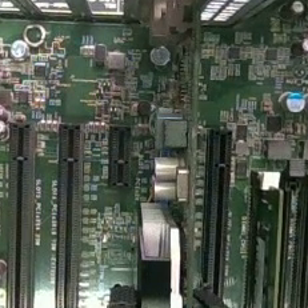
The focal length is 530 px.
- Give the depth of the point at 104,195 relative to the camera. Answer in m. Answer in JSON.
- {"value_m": 0.223}
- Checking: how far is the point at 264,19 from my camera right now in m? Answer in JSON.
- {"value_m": 0.220}
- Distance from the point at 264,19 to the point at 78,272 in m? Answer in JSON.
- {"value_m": 0.133}
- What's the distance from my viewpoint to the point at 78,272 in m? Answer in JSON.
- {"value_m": 0.225}
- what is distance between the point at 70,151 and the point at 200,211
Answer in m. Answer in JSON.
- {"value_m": 0.061}
